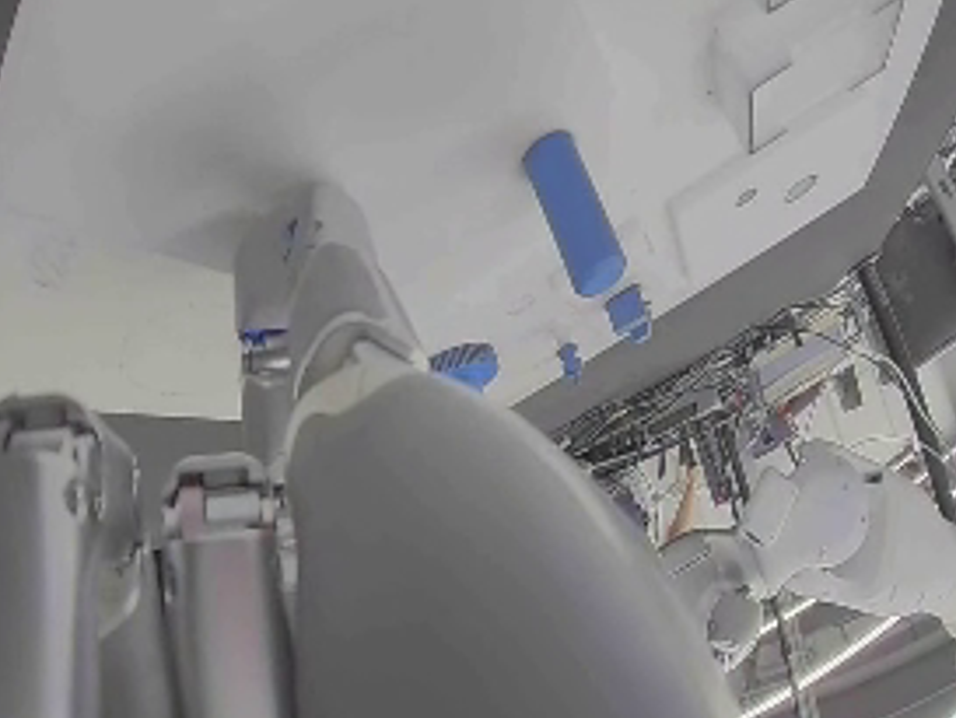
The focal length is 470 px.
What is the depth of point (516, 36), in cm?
10.2
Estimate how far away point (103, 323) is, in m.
0.133
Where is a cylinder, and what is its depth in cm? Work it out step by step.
Location: (586, 239)
Edges: (540, 138), (607, 288)
Span in pixels = √((607 − 540)² + (288 − 138)²) = 164 px
Real span ≈ 4.1 cm
Depth = focal length × real span ÷ span in pixels = 470 × 4.1 ÷ 164 = 11.7 cm
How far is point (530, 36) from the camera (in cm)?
10.3
